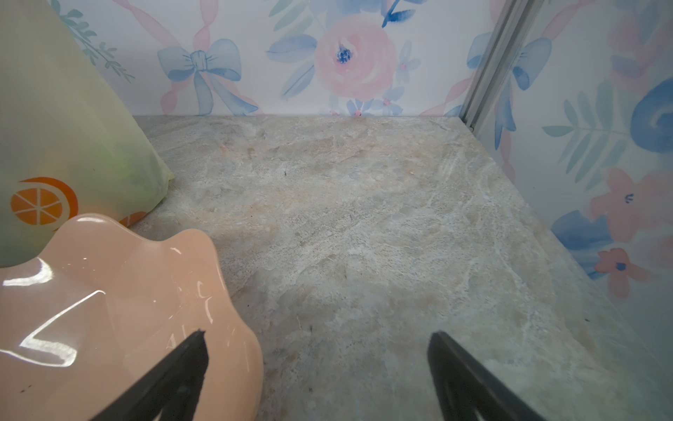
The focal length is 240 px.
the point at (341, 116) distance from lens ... 45.0 cm
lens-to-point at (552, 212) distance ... 31.6 cm
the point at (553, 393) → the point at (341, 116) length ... 42.3 cm
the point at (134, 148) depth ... 24.4 cm
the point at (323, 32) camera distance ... 38.8 cm
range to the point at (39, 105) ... 16.4 cm
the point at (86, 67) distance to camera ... 18.9 cm
